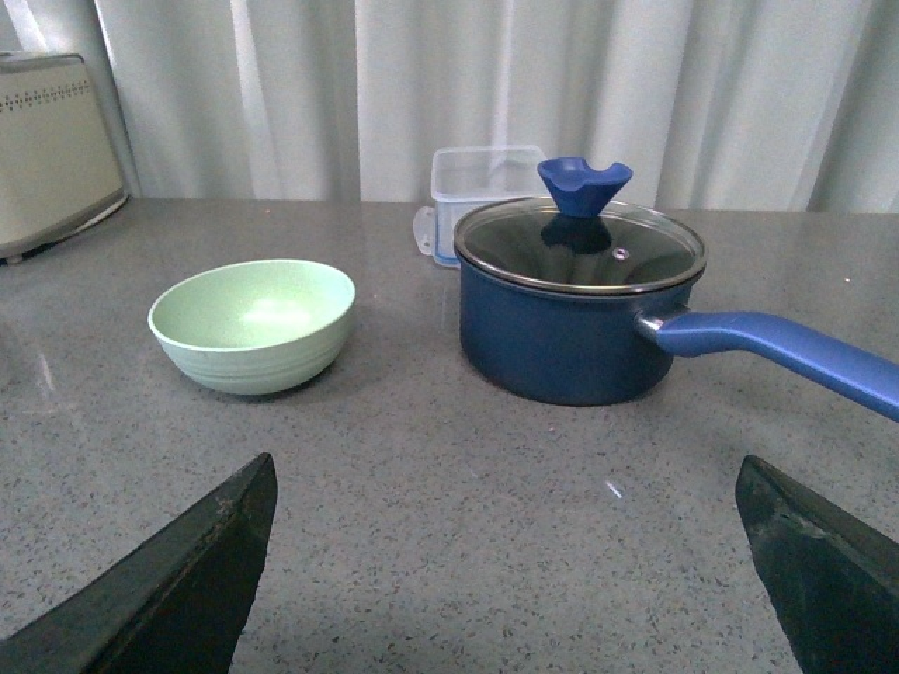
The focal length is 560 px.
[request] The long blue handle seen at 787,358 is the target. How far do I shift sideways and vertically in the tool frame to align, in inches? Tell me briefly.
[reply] Go 5.8 in to the right and 2.6 in down.
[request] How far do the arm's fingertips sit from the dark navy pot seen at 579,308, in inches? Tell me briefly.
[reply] Roughly 9.4 in.
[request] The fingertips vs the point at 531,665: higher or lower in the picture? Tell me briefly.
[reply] In the picture, the fingertips appear higher than the point at 531,665.
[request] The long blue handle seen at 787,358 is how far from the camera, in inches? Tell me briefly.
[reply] Looks like 10.1 in.
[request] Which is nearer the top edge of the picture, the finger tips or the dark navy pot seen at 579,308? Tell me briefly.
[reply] The dark navy pot seen at 579,308 is nearer the top of the picture than the finger tips.
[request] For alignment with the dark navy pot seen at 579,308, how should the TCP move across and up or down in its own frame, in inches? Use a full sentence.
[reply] The gripper should go 2.6 in to the right and 2.9 in down.
